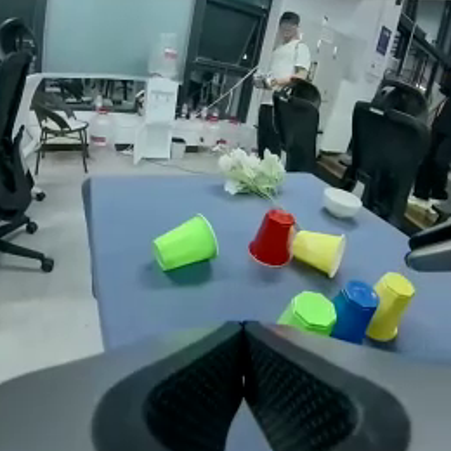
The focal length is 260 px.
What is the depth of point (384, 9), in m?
3.369
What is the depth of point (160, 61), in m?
2.411
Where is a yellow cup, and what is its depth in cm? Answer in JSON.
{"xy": [321, 250], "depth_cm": 40.8}
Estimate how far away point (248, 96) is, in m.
3.465
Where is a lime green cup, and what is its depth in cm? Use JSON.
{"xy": [189, 243], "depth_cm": 35.8}
